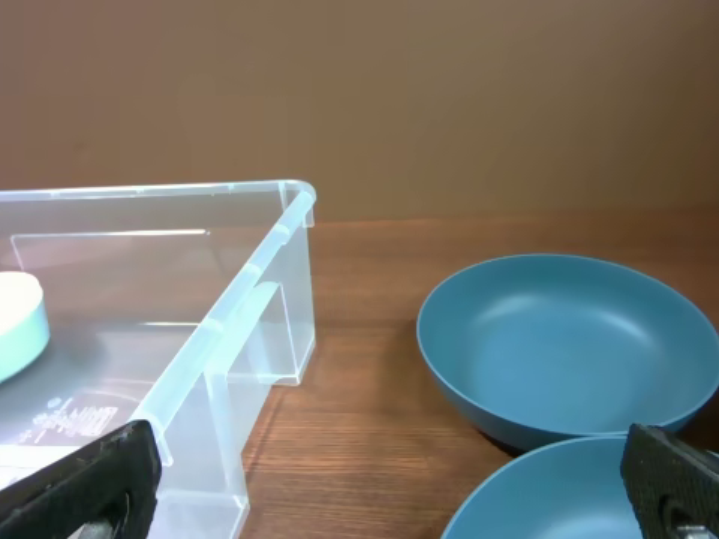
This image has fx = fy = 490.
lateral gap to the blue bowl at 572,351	right 132 mm
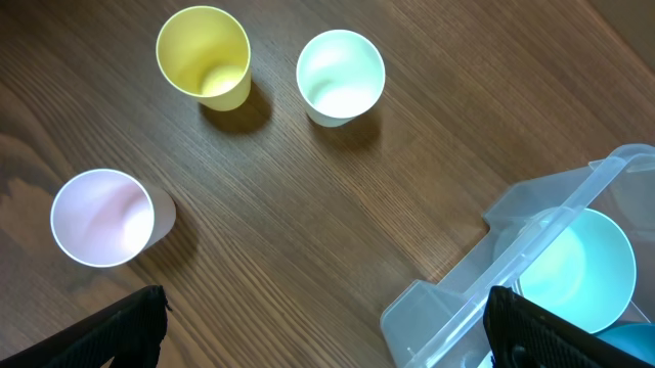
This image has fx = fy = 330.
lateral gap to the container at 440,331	right 80 mm
